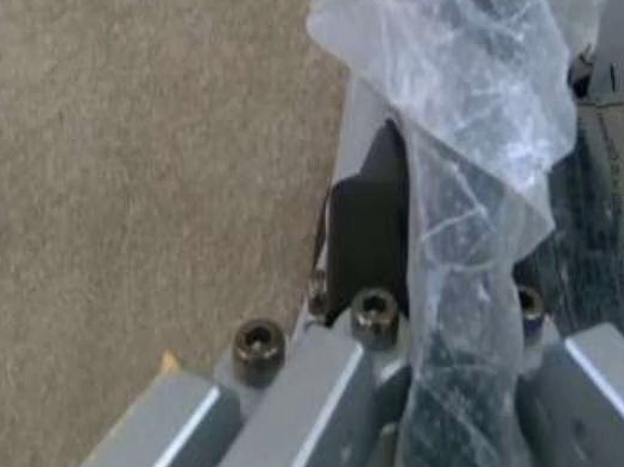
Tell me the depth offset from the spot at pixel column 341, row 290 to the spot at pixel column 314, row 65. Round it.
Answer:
It's 27 centimetres farther away.
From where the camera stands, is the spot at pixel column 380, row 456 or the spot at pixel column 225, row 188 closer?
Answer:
I'd say the spot at pixel column 380, row 456.
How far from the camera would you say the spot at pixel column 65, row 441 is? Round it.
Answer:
35 centimetres from the camera.
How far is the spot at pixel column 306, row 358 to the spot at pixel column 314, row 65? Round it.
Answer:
Best guess: 31 centimetres.
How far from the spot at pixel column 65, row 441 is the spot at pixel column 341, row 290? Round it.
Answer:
29 centimetres or so.
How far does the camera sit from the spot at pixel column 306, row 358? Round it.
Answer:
It's about 9 centimetres away.
